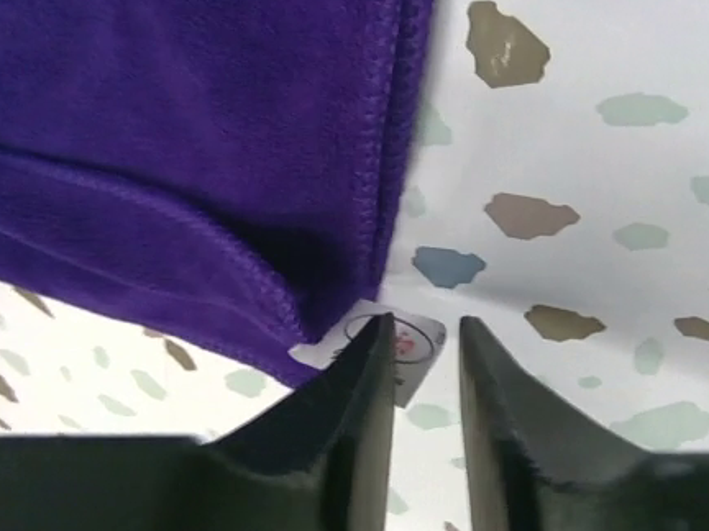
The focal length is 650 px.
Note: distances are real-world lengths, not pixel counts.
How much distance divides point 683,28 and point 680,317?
0.066 metres

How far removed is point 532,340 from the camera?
16.4 centimetres

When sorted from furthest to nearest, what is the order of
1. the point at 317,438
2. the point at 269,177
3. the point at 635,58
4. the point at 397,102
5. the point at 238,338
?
the point at 238,338, the point at 269,177, the point at 397,102, the point at 635,58, the point at 317,438

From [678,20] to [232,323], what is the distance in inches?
5.66

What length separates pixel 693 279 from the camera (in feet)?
0.447

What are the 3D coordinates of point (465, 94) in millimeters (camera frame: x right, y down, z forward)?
(24, -37, 136)

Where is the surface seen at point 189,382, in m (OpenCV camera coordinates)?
(-0.057, 0.041, 0.234)

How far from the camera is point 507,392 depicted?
0.095 metres

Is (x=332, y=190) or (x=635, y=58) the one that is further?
(x=332, y=190)

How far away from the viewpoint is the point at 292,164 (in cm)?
16.0

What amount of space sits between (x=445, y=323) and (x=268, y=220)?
5.4cm

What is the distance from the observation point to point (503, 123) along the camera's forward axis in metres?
0.136

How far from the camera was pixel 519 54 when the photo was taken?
0.417ft

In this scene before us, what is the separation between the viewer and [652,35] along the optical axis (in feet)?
0.376

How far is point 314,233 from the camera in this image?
16.9cm

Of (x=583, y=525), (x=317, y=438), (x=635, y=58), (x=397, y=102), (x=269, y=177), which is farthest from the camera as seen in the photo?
(x=269, y=177)

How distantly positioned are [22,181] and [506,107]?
0.145 metres

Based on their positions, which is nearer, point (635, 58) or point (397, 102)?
point (635, 58)

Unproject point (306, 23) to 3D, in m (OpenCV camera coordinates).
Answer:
(-0.010, -0.052, 0.139)

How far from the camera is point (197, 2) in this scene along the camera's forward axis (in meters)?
0.146

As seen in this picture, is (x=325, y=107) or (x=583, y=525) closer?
(x=583, y=525)

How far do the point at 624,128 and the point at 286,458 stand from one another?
9.6cm
